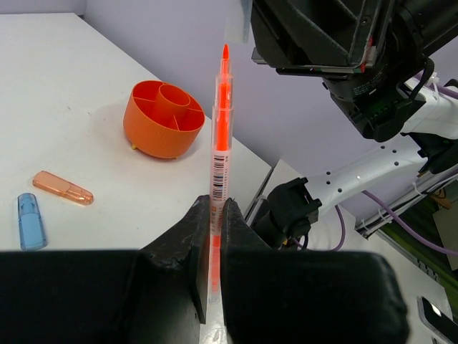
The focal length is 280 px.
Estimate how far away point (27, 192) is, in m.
0.40
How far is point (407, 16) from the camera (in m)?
0.21
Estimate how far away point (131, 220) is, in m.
0.45
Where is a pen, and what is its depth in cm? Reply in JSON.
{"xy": [217, 173], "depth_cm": 12.7}
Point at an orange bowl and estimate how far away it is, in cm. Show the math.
Pixel: (164, 120)
Edge pixels: (127, 105), (196, 135)
Size in the image = √((196 - 127)² + (135 - 105)²) = 75 px
True size ≈ 13.7 cm
Distance = focal length × true size / size in the image = 280 × 13.7 / 75 = 51.1 cm
